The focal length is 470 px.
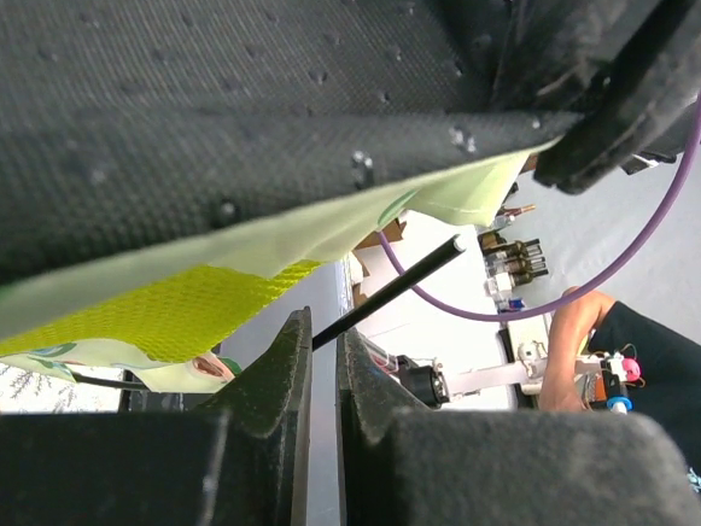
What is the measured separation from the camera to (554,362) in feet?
3.104

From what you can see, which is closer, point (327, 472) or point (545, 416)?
point (545, 416)

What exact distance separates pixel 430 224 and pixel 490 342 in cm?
72.2

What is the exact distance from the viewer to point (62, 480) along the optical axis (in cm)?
3.0

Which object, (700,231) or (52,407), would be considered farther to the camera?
(700,231)

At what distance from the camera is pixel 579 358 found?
3.127ft

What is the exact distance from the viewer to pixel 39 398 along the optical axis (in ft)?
1.146

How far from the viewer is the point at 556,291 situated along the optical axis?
2484 mm

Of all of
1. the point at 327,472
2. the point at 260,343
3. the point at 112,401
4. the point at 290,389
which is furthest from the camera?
the point at 327,472

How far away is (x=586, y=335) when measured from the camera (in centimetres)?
105.8

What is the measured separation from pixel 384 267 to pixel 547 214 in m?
0.997

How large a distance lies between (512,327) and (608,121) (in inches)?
89.47

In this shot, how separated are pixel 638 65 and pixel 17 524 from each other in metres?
0.064

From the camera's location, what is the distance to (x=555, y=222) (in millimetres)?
2688

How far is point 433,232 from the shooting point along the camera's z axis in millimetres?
2574

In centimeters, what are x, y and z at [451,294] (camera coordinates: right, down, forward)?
(50.1, 15.9, 237.7)

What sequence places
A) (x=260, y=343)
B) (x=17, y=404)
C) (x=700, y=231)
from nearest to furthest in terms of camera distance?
(x=17, y=404)
(x=260, y=343)
(x=700, y=231)

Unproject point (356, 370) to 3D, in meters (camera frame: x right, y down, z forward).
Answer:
(0.001, 0.022, 0.098)

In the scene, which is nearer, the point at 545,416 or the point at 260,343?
the point at 545,416

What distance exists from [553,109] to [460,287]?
7.867ft

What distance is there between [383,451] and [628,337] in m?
1.171

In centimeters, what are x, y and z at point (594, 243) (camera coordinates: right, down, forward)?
(129.4, -10.5, 256.4)

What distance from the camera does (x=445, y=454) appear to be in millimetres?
35
